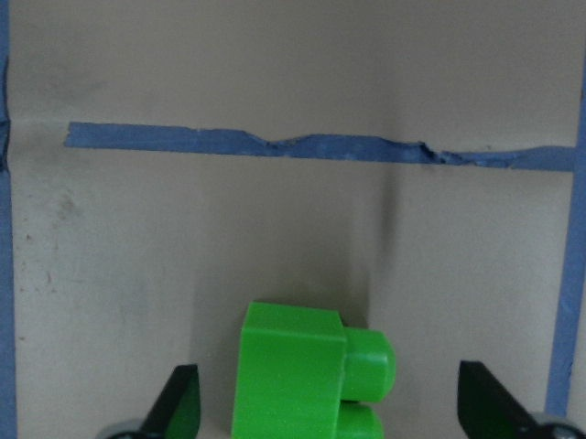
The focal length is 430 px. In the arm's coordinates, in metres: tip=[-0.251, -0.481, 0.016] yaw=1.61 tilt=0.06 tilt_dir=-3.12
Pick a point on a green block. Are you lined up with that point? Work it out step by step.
Green block: pixel (304, 363)
Going straight down, the gripper lands at: (326, 372)
Error right in the image ~ -0.008 m
Error up in the image ~ 0.007 m
Image right, in the arm's axes = (cos(yaw), sin(yaw)) = (cos(1.61), sin(1.61)) = (-0.039, 0.999)
Image up, in the arm's axes = (-sin(yaw), cos(yaw)) = (-0.999, -0.039)
Move = error right * image right + error up * image up = -0.008 * (-0.039, 0.999) + 0.007 * (-0.999, -0.039) = (-0.007, -0.008) m
Target = tip + move = (-0.251, -0.481) + (-0.007, -0.008) = (-0.258, -0.489) m
Length of the move = sqrt((-0.007)**2 + (-0.008)**2) = 0.011 m
Lined up (within 0.02 m)? 0.011 < 0.02, so yes
